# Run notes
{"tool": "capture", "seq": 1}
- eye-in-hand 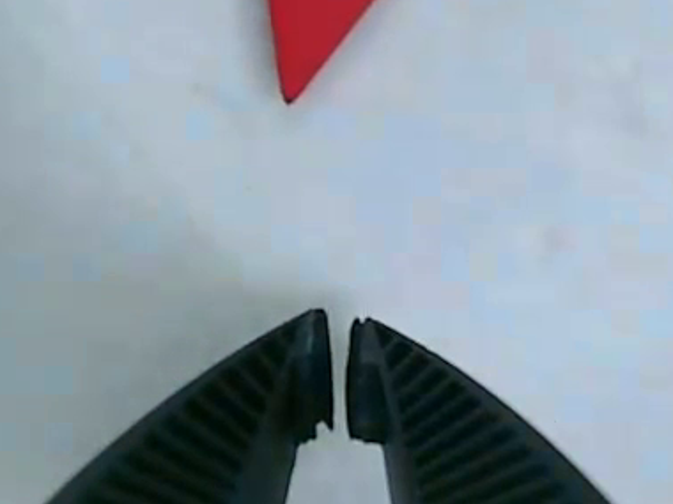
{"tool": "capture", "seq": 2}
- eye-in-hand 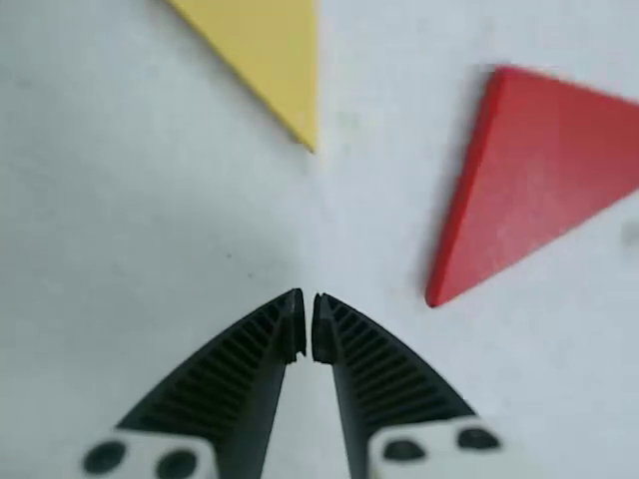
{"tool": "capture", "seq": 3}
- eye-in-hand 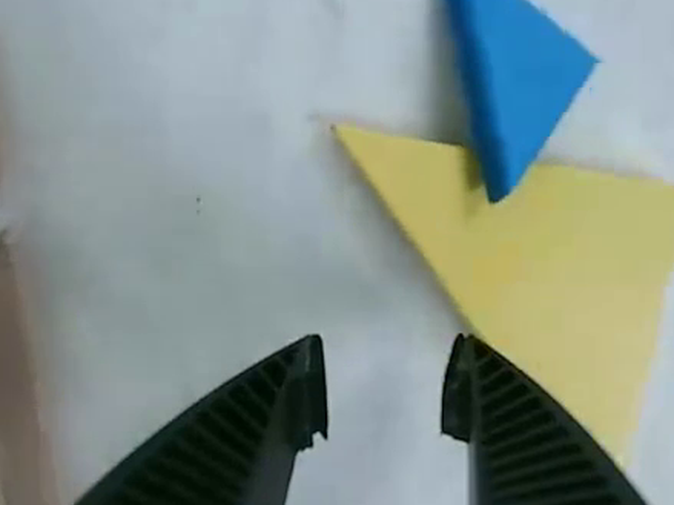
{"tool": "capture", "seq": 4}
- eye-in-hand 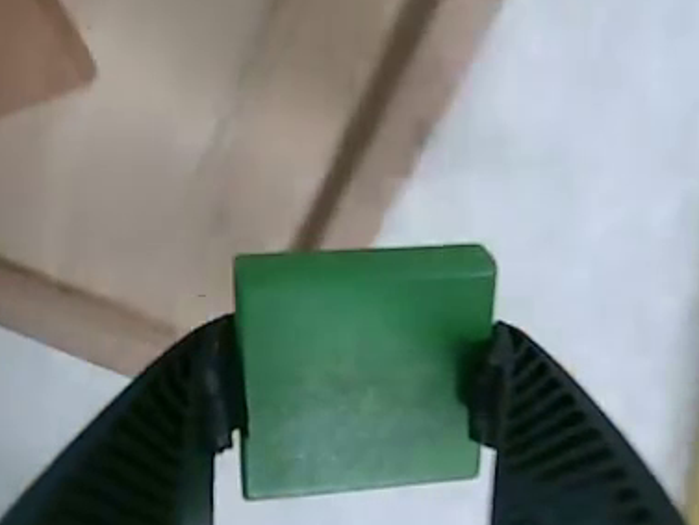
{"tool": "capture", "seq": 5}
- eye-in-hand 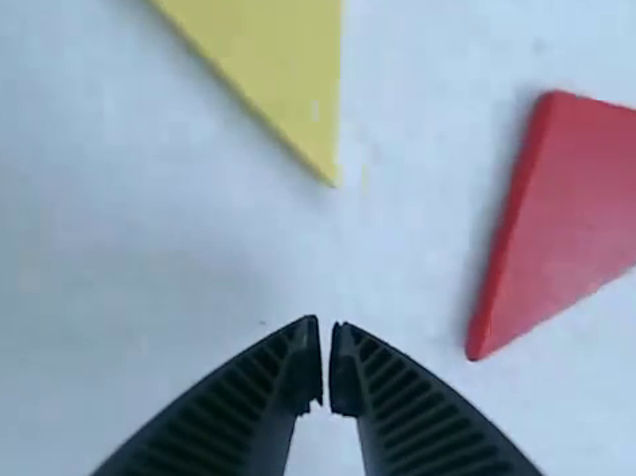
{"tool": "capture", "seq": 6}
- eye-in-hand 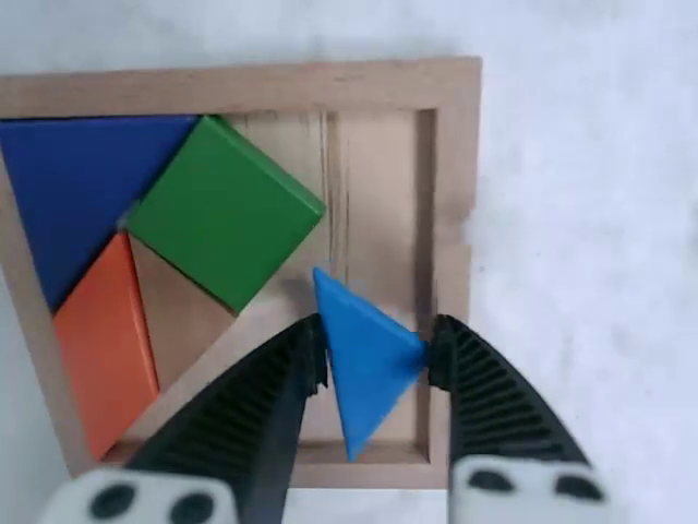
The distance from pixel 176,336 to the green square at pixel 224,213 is 3.9 cm.
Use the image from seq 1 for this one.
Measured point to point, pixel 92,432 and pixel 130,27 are 6.9 cm apart.
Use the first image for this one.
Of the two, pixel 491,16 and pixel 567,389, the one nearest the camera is pixel 491,16.
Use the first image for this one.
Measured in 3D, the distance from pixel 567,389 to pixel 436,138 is 5.2 cm.
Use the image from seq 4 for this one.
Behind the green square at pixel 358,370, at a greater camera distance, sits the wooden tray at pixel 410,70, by 2.8 cm.
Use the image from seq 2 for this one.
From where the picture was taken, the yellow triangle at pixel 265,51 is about 11.7 cm away.
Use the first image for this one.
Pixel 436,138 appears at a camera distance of 12.5 cm.
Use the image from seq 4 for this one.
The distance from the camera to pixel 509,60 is 15.2 cm.
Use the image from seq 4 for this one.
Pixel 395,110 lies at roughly 15.7 cm from the camera.
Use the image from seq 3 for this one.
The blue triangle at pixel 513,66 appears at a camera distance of 13.0 cm.
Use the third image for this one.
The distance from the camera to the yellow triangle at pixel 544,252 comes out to 13.9 cm.
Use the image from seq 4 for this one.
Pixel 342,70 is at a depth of 15.5 cm.
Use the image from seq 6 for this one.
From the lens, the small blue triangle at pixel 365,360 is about 12.0 cm away.
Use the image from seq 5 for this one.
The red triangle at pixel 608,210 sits 15.0 cm from the camera.
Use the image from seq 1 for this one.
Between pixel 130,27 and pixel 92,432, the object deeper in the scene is pixel 92,432.
